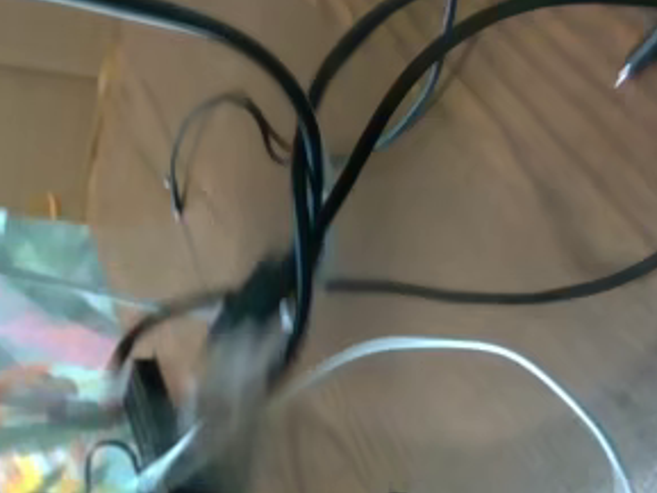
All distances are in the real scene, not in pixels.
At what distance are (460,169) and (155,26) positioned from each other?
50.4 centimetres

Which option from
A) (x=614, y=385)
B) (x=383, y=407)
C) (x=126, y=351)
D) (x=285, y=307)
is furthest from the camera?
(x=126, y=351)

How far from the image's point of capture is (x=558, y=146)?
29.8cm

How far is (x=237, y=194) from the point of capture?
561mm

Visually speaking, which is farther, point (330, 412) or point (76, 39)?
point (76, 39)

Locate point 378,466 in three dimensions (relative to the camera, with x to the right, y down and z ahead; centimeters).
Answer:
(2.6, 11.8, 38.8)

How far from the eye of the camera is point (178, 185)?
2.210ft

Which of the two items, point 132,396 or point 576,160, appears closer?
point 576,160

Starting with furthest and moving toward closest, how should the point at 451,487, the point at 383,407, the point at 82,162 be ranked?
1. the point at 82,162
2. the point at 383,407
3. the point at 451,487

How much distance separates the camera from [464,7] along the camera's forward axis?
1.149ft

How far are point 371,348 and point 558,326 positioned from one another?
128 millimetres

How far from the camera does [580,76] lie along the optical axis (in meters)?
0.290

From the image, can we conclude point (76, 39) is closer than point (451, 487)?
No

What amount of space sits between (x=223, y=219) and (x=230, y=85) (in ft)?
0.339

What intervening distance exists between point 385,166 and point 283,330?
0.146 meters

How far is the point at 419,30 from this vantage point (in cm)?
37.8

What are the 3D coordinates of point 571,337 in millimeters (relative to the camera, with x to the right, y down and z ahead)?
(92, 35, 286)

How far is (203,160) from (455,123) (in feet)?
1.052

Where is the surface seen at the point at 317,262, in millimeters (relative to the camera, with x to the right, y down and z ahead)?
(-8, 10, 454)

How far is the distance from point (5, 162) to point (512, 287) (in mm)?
795

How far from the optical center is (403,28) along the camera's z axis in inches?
15.33

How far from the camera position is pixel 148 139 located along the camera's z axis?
755mm

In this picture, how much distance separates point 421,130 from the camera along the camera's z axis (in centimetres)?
37.2
